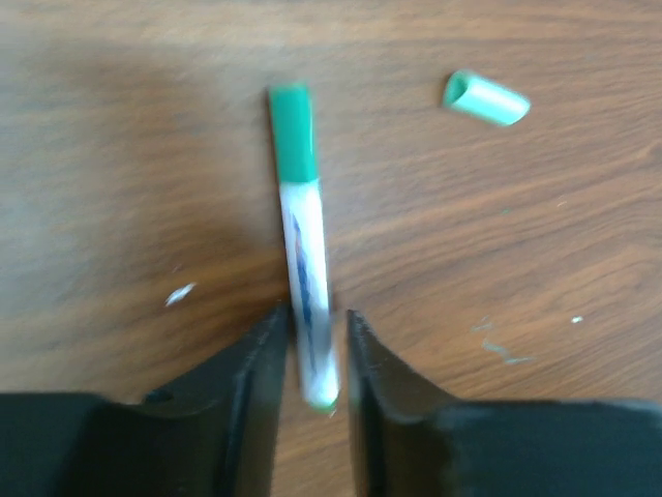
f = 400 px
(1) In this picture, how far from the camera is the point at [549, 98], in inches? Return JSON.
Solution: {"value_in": 6.6}
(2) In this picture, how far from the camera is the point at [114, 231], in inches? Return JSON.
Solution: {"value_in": 4.7}
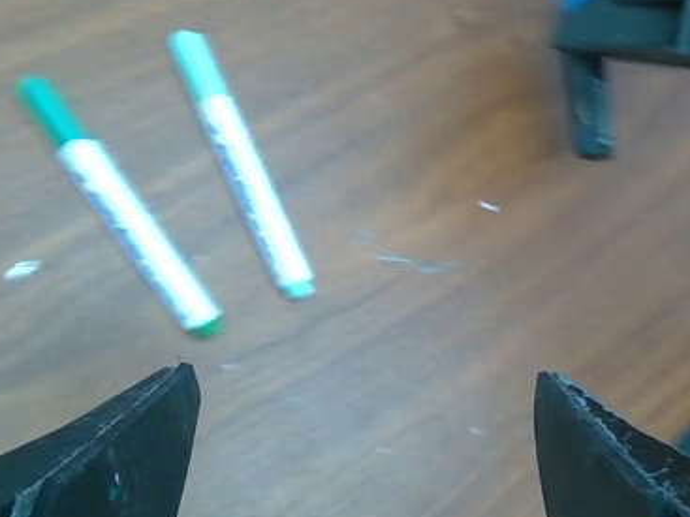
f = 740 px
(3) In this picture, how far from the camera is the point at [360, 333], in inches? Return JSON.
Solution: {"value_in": 13.1}
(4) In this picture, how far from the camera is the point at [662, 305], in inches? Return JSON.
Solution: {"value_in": 15.6}
